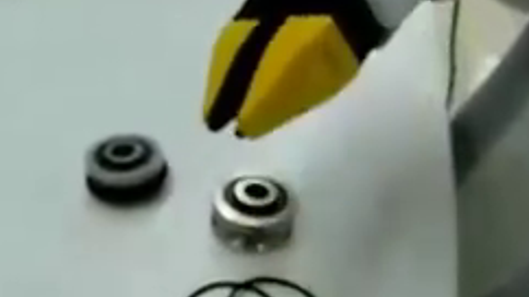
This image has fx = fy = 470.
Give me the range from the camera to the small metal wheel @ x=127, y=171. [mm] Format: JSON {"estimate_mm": 231}
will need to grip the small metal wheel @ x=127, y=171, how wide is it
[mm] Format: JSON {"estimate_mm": 42}
